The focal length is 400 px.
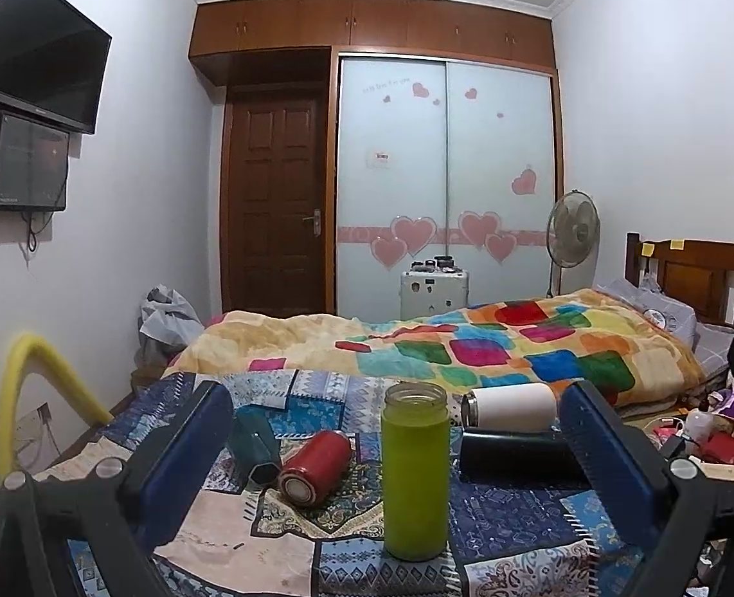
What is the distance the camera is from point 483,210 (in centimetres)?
240.3

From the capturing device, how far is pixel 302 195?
2937 millimetres

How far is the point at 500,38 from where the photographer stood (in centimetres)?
216.6

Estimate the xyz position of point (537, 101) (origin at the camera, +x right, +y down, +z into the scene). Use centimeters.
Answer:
(114.8, -133.3, 227.4)

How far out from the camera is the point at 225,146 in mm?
2850

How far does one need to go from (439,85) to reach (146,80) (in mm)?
1796

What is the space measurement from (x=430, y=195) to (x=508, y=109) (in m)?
0.814

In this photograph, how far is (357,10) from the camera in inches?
82.89

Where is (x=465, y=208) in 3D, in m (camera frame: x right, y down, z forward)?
(0.617, -0.569, 2.399)

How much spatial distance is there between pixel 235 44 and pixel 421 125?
138.5 centimetres

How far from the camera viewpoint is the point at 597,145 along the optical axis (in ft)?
6.230

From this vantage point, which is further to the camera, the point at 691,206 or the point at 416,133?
the point at 416,133

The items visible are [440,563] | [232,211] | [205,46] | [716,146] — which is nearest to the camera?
[440,563]

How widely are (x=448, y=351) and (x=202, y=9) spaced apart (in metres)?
2.747

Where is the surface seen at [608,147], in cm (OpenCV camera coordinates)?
(134.8, -83.2, 179.2)

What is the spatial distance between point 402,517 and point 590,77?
2.501 m

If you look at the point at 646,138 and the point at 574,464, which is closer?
the point at 574,464

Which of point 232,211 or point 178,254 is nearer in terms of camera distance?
point 178,254

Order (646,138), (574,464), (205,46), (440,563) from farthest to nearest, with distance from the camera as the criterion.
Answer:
(205,46)
(646,138)
(574,464)
(440,563)

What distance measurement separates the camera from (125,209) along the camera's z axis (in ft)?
5.451

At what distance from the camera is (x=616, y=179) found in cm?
176.4

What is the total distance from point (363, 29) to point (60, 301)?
7.570ft

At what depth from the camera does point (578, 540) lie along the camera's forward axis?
0.316 metres
